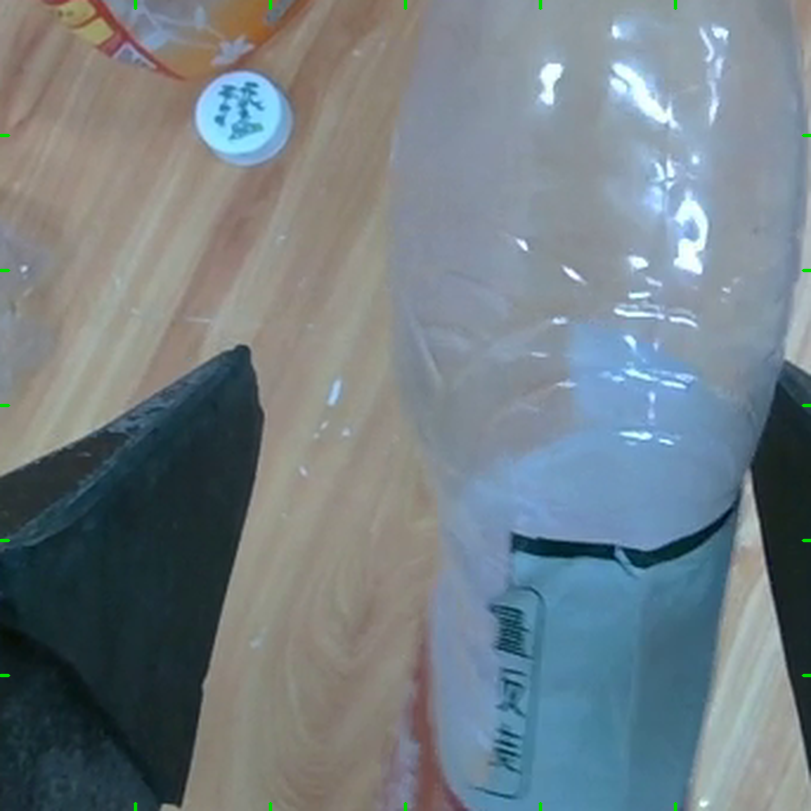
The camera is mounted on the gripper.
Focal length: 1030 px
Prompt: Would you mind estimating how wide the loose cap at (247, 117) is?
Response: About 32 millimetres.

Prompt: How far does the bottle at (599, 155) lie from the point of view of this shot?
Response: About 111 millimetres.

